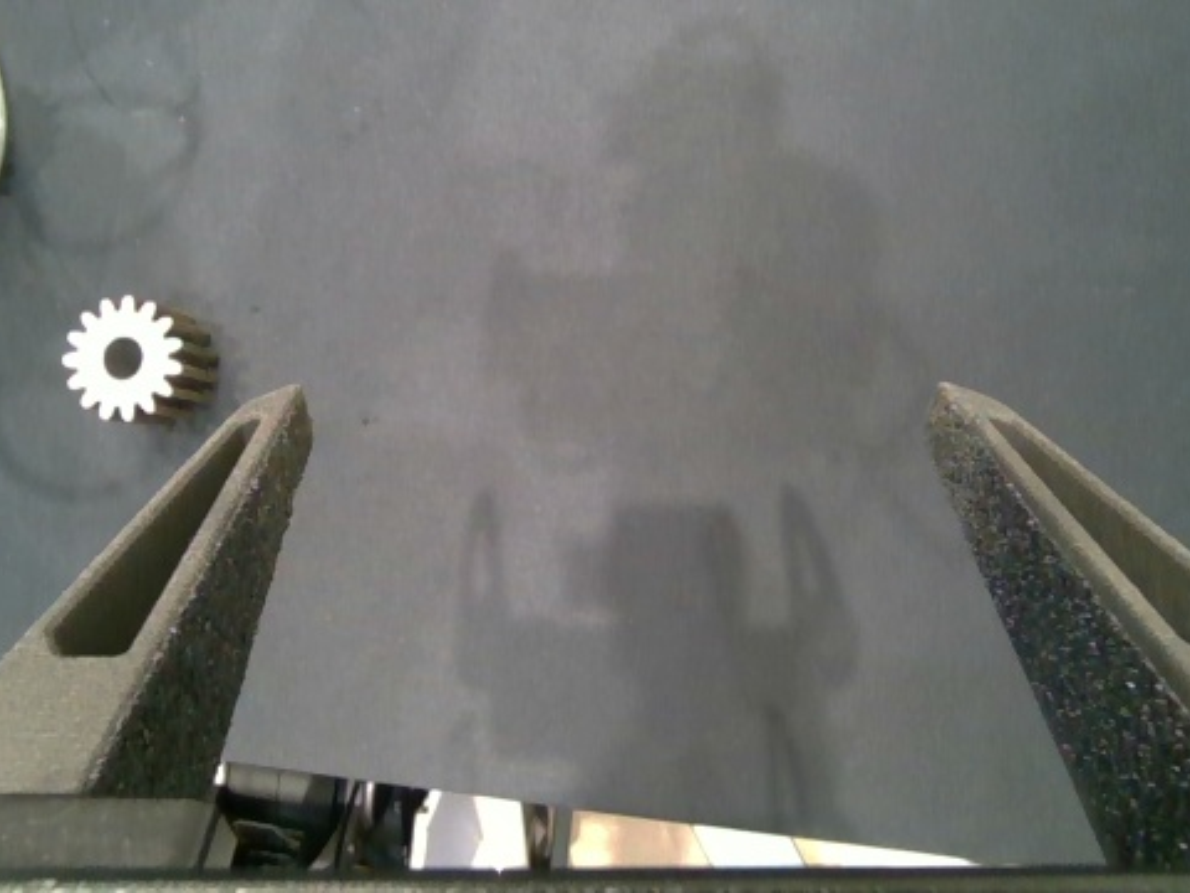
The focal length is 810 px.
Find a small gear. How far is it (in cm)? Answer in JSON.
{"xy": [140, 360], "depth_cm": 27.8}
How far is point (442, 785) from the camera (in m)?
0.273
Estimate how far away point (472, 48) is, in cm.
28.7
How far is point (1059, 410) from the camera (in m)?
0.259
